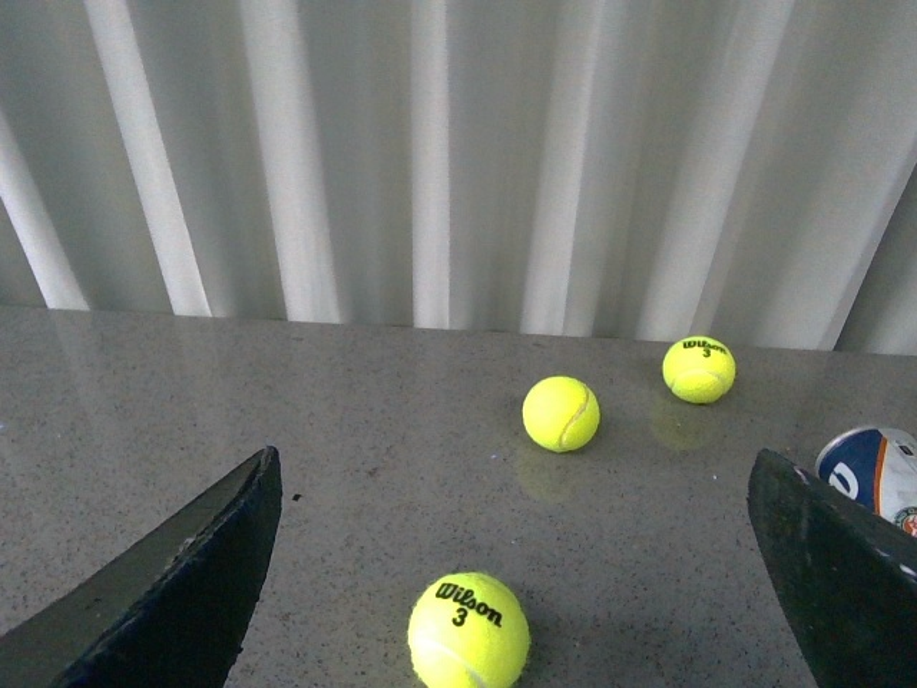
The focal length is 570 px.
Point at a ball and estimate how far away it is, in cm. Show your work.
Position in the image: (469, 638)
Opposite edges: (409, 629), (527, 629)
Apparent size = 527 − 409 = 118 px
Physical size ≈ 6.5 cm
Distance from the camera = focal length × physical size ÷ apparent size = 570 × 6.5 ÷ 118 = 31.4 cm
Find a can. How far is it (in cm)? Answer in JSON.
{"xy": [867, 462], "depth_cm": 37.5}
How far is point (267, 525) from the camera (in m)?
0.094
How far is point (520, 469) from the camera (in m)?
0.487
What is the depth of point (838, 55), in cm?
52.3
